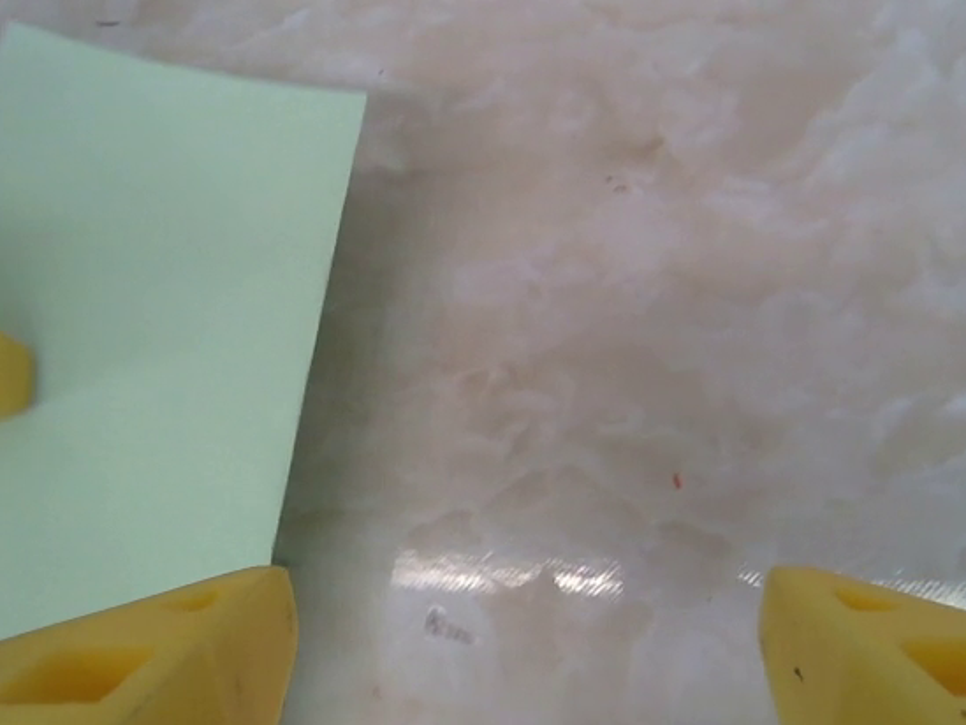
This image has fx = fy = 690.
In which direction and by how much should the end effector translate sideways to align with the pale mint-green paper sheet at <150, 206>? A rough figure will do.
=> 9 centimeters to the left, approximately.
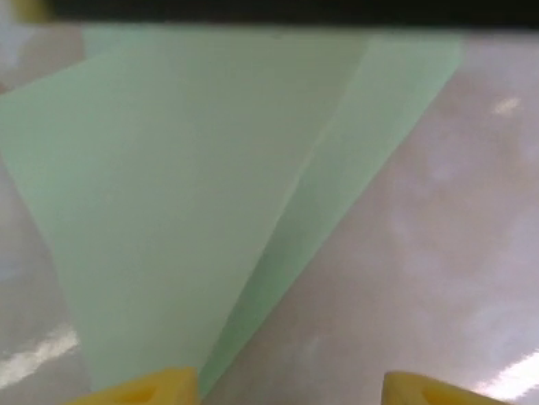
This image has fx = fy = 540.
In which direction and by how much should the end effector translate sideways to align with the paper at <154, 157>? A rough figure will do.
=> 3 centimeters to the left, approximately.
